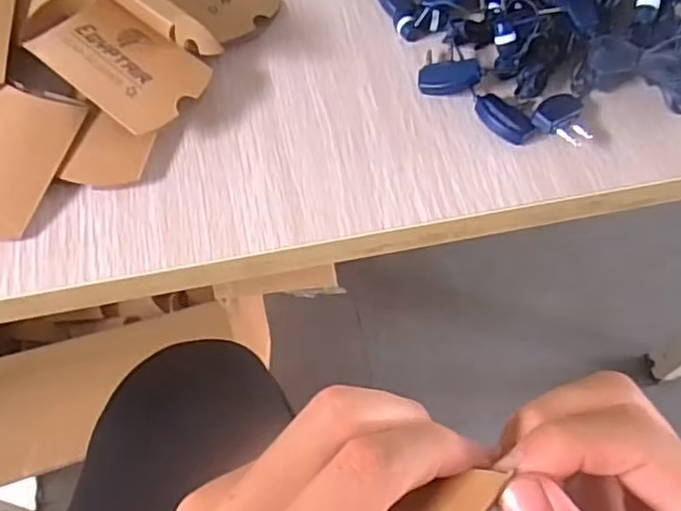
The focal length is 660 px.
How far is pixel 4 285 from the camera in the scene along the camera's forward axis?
0.33 metres

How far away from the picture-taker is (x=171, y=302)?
0.84 meters

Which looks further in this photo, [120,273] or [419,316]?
[419,316]

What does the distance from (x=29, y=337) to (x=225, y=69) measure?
593 mm

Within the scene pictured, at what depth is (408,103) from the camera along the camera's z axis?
1.243 ft

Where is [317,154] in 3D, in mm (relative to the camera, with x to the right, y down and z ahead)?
(-12, -54, 362)

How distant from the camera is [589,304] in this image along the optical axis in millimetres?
1117

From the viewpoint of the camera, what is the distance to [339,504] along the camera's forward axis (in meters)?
0.16

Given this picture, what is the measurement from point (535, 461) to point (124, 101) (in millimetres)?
276

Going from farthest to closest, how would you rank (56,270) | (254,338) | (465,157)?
1. (254,338)
2. (465,157)
3. (56,270)

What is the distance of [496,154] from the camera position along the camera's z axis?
0.36 m

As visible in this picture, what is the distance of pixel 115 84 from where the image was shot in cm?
35.2

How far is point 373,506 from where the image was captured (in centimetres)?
16.1

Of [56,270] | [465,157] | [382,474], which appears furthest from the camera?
[465,157]

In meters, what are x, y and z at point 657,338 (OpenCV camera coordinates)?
(0.525, 0.138, 1.079)

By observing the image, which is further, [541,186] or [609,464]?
[541,186]

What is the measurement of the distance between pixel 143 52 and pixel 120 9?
35mm

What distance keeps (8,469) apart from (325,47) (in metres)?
0.48

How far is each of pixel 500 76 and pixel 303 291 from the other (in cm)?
43.2

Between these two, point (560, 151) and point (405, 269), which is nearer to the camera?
point (560, 151)

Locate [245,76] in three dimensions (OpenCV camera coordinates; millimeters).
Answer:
(-54, -102, 386)

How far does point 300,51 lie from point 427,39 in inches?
2.96

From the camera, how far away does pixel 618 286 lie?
43.63 inches
